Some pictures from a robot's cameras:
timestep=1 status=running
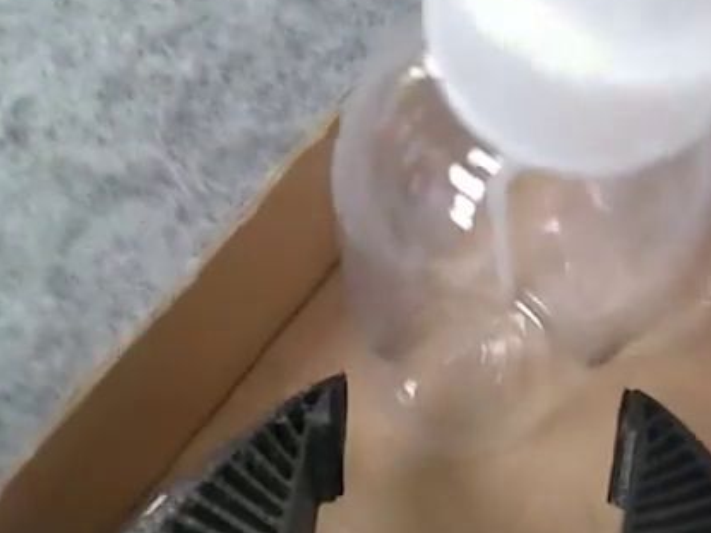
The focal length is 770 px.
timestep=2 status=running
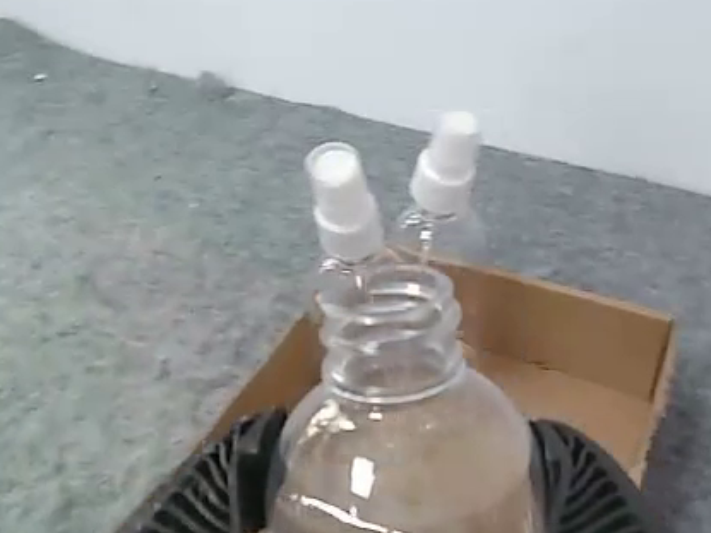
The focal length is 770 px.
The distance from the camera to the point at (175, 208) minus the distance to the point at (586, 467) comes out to 0.408m.
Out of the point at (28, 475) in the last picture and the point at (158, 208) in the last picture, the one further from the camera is the point at (158, 208) in the last picture.
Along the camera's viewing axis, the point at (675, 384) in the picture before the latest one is 0.175m out.
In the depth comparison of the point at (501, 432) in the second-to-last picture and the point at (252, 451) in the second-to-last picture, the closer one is the point at (252, 451) in the second-to-last picture.
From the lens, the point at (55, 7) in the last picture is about 0.653m away.
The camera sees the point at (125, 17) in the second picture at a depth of 0.625m.
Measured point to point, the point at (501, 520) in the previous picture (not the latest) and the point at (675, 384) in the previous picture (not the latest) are 0.052m apart.
